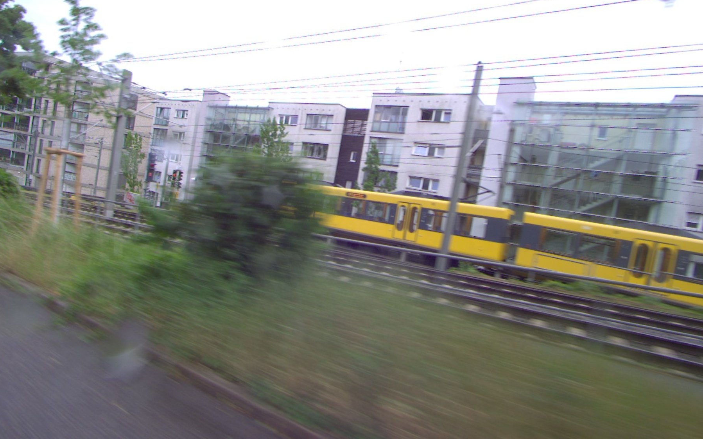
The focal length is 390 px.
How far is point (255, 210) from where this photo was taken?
391cm

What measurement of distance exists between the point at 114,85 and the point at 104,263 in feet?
17.4

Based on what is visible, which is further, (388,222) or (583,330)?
(388,222)

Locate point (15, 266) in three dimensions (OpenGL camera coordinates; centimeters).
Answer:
(-494, -67, -570)

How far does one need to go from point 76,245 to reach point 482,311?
24.4 ft

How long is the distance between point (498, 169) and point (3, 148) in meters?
78.6

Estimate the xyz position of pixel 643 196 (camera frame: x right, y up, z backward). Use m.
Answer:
(17.74, 1.32, -23.35)

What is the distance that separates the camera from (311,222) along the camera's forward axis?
4.30m

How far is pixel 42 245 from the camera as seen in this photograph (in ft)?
19.7

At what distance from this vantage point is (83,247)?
19.4 ft

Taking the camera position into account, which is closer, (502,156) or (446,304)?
(446,304)

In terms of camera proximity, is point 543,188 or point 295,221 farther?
point 543,188

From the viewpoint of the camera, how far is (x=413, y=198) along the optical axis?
2181cm

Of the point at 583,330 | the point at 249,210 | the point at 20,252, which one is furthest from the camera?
the point at 583,330

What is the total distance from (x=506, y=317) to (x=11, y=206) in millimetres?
10415

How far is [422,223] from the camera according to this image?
2139 centimetres

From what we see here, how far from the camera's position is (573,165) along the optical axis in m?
28.4

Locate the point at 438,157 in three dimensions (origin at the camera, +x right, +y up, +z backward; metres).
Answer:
(6.91, 4.73, -30.90)

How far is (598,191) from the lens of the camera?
27.4m

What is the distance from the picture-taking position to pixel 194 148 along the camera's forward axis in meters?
48.0

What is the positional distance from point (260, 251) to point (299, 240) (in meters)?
0.42

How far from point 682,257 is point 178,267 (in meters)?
18.8

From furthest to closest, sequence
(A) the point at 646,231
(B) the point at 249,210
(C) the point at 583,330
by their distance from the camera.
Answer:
1. (A) the point at 646,231
2. (C) the point at 583,330
3. (B) the point at 249,210
